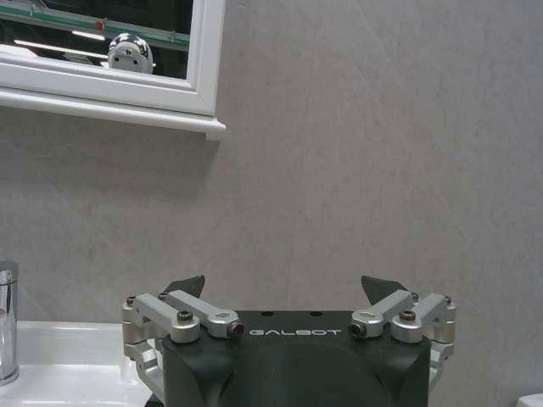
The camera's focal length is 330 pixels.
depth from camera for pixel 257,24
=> 63.1 centimetres
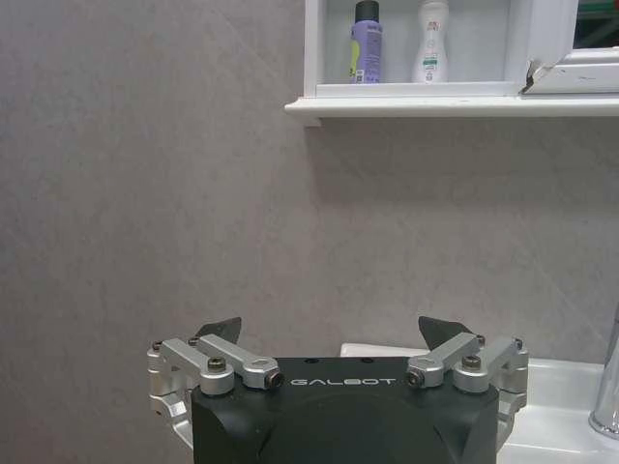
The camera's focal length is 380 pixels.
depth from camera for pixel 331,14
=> 58.7 centimetres
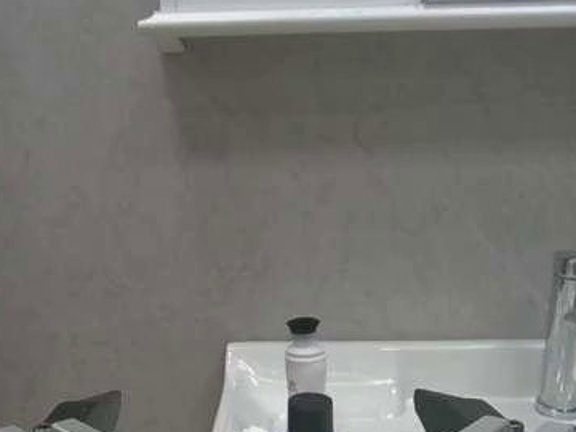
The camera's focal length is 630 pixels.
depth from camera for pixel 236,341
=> 81.5 centimetres
